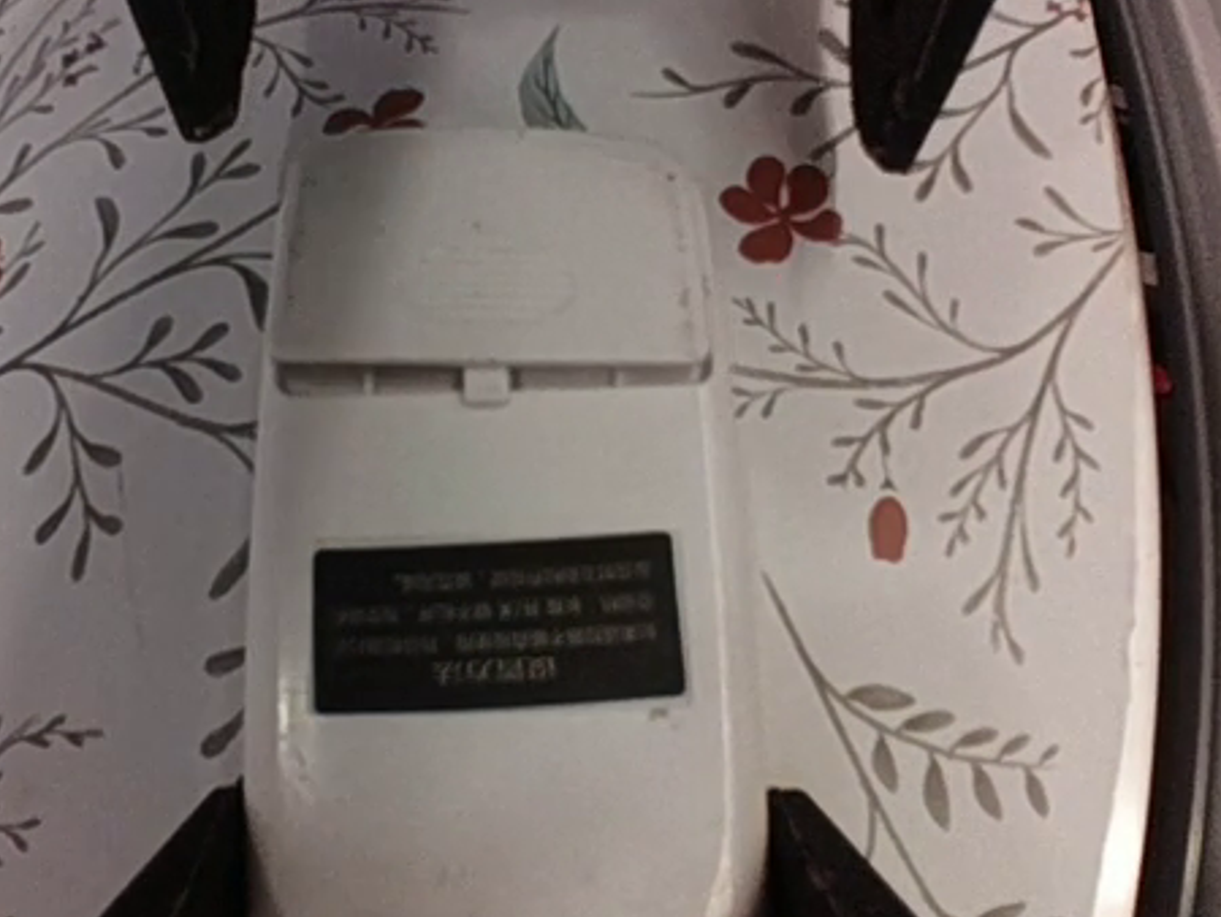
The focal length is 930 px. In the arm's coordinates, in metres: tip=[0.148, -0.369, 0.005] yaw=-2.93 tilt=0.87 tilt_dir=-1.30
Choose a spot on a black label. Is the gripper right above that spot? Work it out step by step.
Black label: at (511, 625)
Where the gripper would land: (511, 838)
Gap right in the picture ≈ 0.001 m
Gap up in the picture ≈ 0.022 m
Picture right, in the arm's axes = (cos(yaw), sin(yaw)) = (cos(-2.93), sin(-2.93)) = (-0.978, -0.210)
Picture up, in the arm's axes = (-sin(yaw), cos(yaw)) = (0.210, -0.978)
Move = gap right × picture right + gap up × picture up = 0.001 × (-0.978, -0.210) + 0.022 × (0.210, -0.978) = (0.004, -0.022) m
New position = tip + move = (0.148, -0.369) + (0.004, -0.022) = (0.152, -0.391) m
Length of the move = √(0.004² + (-0.022)²) = 0.022 m
Lined up (within 0.02 m)? 0.022 ≥ 0.02, so no
